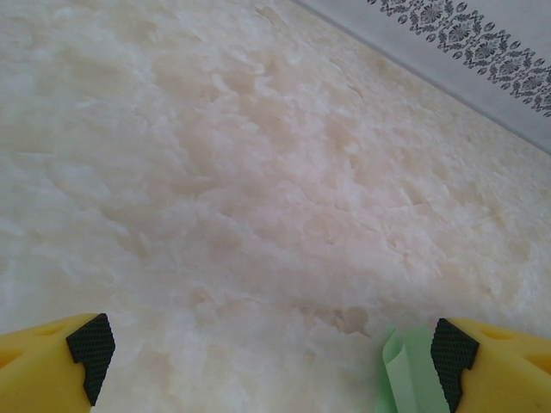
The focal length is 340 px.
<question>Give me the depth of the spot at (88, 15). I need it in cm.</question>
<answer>32.8cm</answer>
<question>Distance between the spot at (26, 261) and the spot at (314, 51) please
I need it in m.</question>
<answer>0.414m</answer>
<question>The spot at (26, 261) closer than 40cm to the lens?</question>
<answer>yes</answer>
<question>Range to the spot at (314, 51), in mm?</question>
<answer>463mm</answer>
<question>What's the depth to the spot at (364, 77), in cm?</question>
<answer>49.0cm</answer>
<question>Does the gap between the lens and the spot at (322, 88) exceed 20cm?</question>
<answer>yes</answer>
